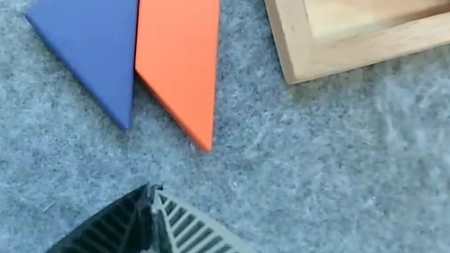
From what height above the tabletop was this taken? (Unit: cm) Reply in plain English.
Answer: The camera is at 12.9 centimeters.
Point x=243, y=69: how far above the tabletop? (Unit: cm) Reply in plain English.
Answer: Its height is 0.0 centimeters.
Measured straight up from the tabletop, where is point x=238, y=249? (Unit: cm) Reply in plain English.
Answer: It's 3.7 centimeters up.
